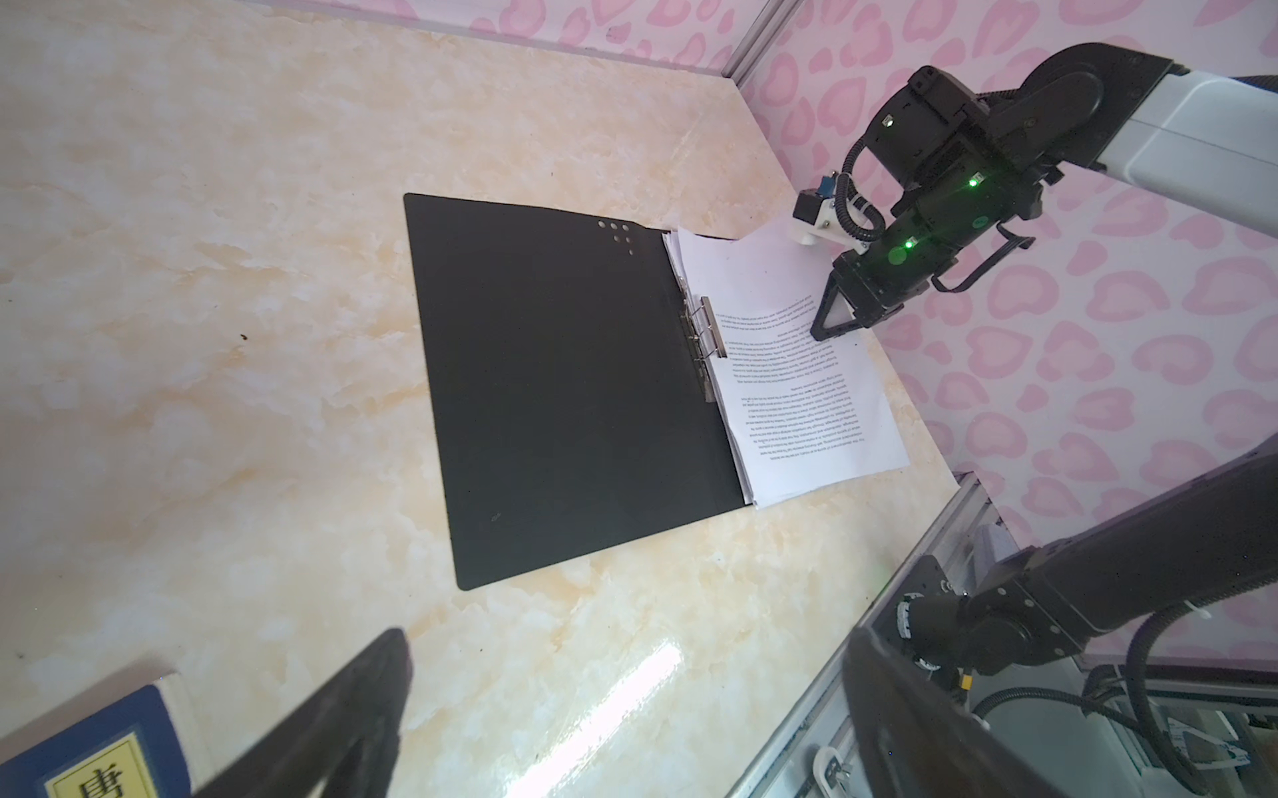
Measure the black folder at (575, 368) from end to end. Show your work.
Physical span ≈ 30.9 cm
Endpoints: (553, 210), (601, 549)
Span in pixels = √((601 − 553)² + (549 − 210)²) = 342 px
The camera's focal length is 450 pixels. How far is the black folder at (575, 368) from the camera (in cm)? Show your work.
Distance from the camera = focal length × physical span / span in pixels = 450 × 30.9 / 342 = 40.7 cm
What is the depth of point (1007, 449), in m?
0.645
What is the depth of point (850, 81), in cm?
66.9
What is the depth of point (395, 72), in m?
0.423
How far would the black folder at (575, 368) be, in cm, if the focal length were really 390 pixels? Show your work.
Distance from the camera = focal length × physical span / span in pixels = 390 × 30.9 / 342 = 35.2 cm
